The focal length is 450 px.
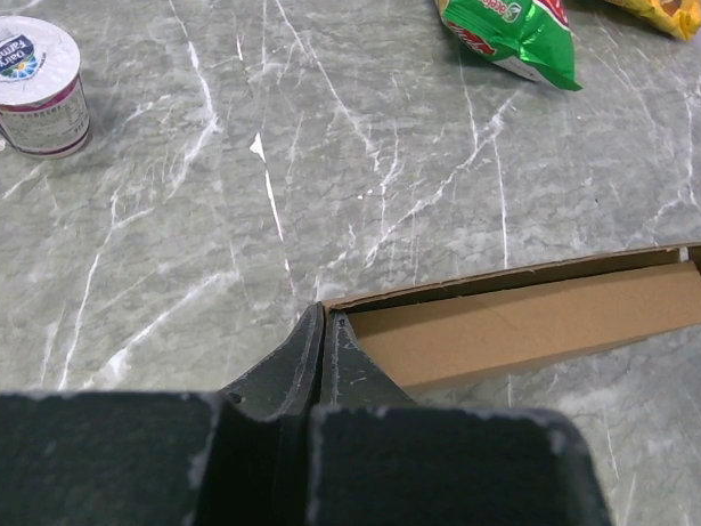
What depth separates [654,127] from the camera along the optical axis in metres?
0.487

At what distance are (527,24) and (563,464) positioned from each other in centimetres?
46.4

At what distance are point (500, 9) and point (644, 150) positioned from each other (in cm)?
21.9

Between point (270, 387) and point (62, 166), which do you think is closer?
point (270, 387)

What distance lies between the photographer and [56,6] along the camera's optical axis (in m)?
0.371

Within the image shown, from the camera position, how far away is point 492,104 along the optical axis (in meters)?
0.441

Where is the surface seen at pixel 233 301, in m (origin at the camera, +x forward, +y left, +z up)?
(0.294, 0.078, -0.026)

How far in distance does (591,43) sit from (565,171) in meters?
0.222

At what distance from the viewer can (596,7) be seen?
0.571 metres

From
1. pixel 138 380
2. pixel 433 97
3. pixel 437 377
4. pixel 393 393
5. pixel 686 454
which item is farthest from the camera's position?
pixel 433 97

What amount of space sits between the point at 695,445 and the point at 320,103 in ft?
1.299

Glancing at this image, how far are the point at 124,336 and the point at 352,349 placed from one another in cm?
21.6

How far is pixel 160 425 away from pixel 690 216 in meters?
0.534

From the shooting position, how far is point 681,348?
36.1cm

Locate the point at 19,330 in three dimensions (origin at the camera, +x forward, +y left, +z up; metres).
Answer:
(0.258, 0.194, -0.040)

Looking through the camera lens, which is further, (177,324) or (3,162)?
(3,162)

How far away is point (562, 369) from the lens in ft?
1.076

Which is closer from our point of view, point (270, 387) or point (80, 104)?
point (270, 387)

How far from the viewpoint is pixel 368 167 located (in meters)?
0.370

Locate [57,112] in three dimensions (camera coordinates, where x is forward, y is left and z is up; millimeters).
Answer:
(273, 182, 93)

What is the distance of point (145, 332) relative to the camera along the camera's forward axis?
273 millimetres

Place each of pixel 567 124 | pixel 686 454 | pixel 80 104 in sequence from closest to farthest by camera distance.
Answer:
pixel 80 104, pixel 686 454, pixel 567 124

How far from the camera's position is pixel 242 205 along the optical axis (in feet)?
1.073
